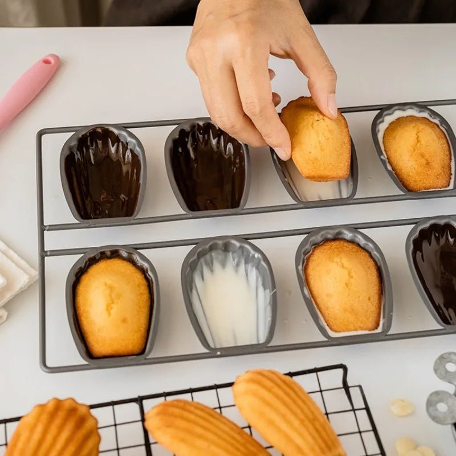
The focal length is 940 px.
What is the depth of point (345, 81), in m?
0.696
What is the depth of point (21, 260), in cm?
60.4
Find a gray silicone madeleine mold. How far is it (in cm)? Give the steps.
Position in the image: (154, 301)
Edge pixels: (113, 245), (113, 366)
Span in the image = 366 - 245 = 121 px
Real span ≈ 7.5 cm
Distance = focal length * real span / span in the image = 940 * 7.5 / 121 = 58.3 cm
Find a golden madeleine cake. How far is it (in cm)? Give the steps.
Position in the image: (113, 308)
Edge pixels: (110, 259), (117, 355)
Span in the image = sqrt((117 - 110)^2 + (355 - 259)^2) = 96 px
Real span ≈ 5.9 cm
Distance = focal length * real span / span in the image = 940 * 5.9 / 96 = 57.8 cm
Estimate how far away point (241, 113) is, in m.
0.583
